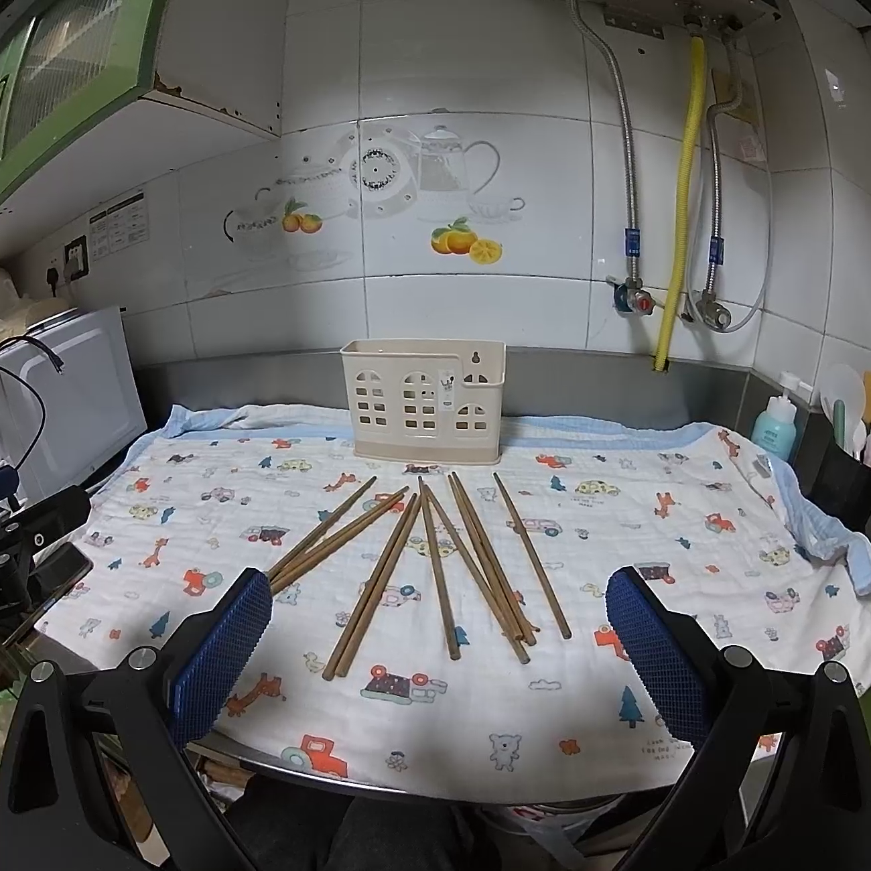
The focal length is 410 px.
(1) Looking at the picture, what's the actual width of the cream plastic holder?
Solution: 18.9 centimeters
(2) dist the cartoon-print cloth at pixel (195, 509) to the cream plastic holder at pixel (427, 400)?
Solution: 31.1 centimeters
